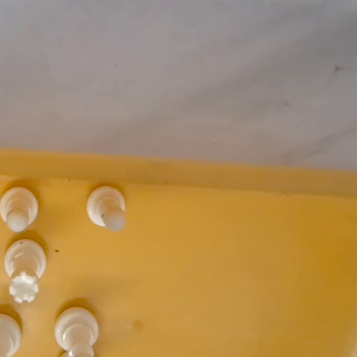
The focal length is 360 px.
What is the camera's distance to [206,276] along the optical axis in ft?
0.579

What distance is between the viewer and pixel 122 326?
0.548 feet

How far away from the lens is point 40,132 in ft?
0.459

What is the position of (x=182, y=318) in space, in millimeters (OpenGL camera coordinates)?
(1, -61, -177)

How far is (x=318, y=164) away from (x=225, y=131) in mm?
44

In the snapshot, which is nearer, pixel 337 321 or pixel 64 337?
pixel 64 337

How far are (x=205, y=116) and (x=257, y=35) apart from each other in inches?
1.29

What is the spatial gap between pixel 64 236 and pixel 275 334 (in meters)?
0.113

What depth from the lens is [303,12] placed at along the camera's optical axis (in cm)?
17.1

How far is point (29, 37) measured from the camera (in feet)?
0.433

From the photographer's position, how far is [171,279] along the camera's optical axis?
0.171 m

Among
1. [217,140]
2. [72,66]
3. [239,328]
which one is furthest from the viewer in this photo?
[239,328]

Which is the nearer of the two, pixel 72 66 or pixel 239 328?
pixel 72 66

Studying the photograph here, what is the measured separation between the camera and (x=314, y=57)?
0.578 feet

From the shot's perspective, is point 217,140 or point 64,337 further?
point 217,140

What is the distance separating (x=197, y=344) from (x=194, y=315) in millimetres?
15

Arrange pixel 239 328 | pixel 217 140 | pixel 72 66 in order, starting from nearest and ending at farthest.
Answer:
1. pixel 72 66
2. pixel 217 140
3. pixel 239 328

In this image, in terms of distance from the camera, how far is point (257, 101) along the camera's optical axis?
0.172 m

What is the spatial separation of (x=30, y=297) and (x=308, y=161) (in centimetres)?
13.0

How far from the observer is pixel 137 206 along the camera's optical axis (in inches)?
6.19

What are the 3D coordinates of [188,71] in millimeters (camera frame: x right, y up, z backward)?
(2, 39, -158)

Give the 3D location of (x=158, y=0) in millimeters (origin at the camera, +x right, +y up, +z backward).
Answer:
(-9, 62, -148)

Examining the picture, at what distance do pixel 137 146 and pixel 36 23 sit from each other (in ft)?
0.196
